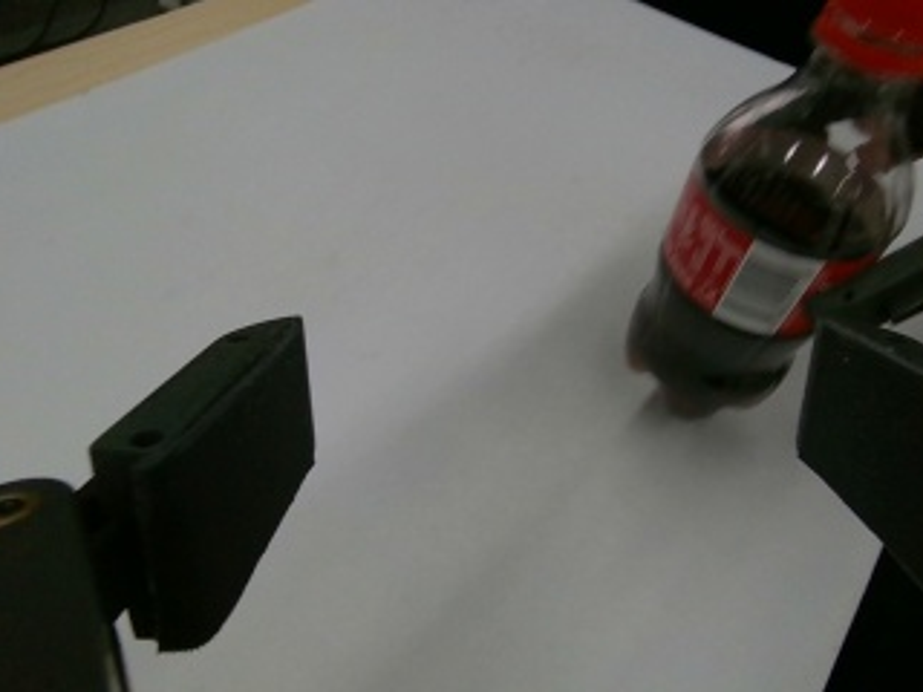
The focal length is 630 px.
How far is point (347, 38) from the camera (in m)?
0.442
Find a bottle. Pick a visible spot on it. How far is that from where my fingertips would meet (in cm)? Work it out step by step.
Where the fingertips would meet: at (570, 387), depth ~ 11.4 cm
Bottle: at (788, 214), depth ~ 17.0 cm
Forward = object depth - fingertip depth = 17.0 - 11.4 = 5.6 cm
Right of the fingertips ~ 6.5 cm
Down from the fingertips ~ -4.3 cm
Straight-line distance = sqrt(forward**2 + right**2 + down**2) = sqrt(5.6**2 + 6.5**2 + (-4.3)**2) = 9.6 cm
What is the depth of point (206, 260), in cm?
30.5
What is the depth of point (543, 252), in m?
0.333
